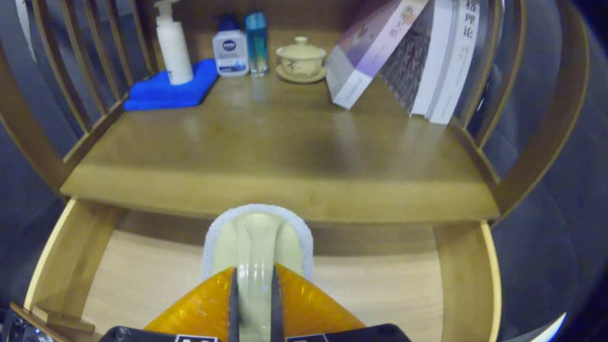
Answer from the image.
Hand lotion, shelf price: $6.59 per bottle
**How far into the scene is the saucer near (305, 79), counting from the camera? Measure in millimetres. No need to be exact.**
393 mm

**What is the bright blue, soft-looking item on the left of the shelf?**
A folded cloth

**the small white-and-blue bottle near (230, 46) vs the white pump bottle near (172, 41), which is further away**
The small white-and-blue bottle

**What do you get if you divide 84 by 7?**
Dividing 84 by 7 gives 12.

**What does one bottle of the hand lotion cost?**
$6.59

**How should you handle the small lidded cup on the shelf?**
Gently, keeping the lid steady

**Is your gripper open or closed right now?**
Your gripper is closed around the handle of a pale object.

